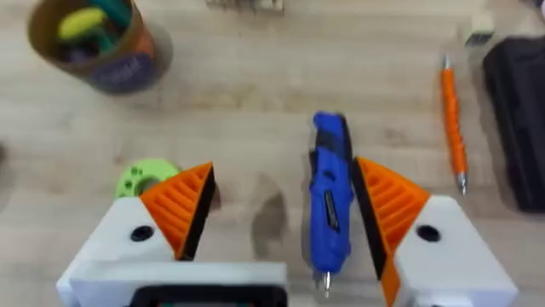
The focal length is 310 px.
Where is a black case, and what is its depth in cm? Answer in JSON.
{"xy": [513, 63], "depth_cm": 39.6}
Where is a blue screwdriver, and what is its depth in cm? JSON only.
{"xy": [332, 195], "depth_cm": 36.7}
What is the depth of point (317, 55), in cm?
47.6
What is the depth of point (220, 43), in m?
0.489
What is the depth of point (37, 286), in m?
0.391
